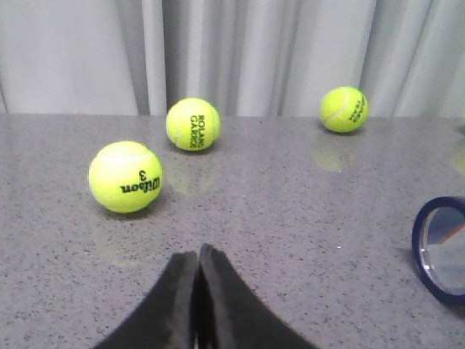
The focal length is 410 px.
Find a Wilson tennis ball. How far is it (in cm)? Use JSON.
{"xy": [126, 171], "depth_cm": 35.8}
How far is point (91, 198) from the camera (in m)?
0.418
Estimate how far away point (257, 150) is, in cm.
53.9
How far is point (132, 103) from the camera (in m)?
0.640
